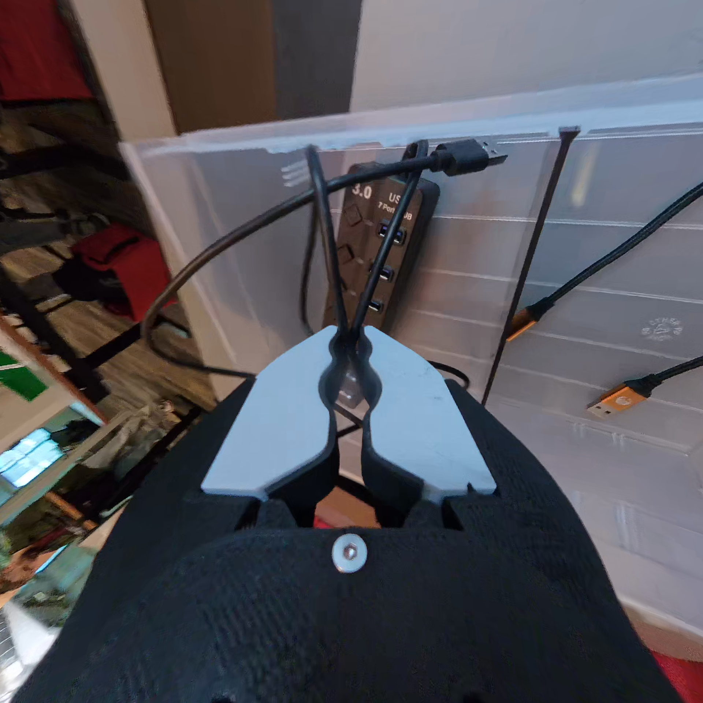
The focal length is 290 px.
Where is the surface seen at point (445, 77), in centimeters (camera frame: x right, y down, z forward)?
(4.3, -12.5, 13.4)

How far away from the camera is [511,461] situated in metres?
0.070

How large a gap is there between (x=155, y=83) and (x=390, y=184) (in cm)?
18.6

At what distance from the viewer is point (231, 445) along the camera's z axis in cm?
7.3

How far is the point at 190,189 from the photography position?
12.8 cm

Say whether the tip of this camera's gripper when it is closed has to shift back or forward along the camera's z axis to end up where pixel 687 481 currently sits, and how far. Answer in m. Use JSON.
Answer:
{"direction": "forward", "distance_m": 0.042}

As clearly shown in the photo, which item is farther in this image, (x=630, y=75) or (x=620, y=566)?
(x=620, y=566)

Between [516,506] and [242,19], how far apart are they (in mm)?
242

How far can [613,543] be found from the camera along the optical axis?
170 mm

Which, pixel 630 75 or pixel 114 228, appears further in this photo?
pixel 114 228

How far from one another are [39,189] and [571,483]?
268.0cm

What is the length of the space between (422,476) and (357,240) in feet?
0.475

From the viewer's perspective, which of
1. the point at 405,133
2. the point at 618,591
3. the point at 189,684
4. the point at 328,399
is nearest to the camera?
the point at 189,684

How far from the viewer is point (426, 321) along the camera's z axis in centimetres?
22.2

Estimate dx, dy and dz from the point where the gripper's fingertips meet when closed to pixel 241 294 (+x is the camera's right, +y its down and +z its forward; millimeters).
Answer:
(-63, -24, 26)

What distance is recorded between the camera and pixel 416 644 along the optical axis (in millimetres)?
41

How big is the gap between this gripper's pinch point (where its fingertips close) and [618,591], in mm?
195

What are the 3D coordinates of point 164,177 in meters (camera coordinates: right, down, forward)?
(-0.075, -0.070, 0.118)

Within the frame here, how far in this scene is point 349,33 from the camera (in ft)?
0.456

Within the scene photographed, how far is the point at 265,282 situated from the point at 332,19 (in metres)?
0.130

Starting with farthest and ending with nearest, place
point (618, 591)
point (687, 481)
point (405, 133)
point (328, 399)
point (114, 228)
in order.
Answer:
point (114, 228), point (687, 481), point (618, 591), point (328, 399), point (405, 133)

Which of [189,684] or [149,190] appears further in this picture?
[149,190]

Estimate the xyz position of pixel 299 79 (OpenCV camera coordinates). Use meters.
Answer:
(-0.028, -0.147, 0.160)

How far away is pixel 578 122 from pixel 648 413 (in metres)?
0.217

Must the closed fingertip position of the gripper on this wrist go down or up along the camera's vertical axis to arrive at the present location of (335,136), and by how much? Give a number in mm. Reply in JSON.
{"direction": "up", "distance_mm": 46}

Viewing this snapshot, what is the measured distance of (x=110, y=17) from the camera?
0.183 meters

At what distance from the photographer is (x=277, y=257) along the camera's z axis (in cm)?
19.0
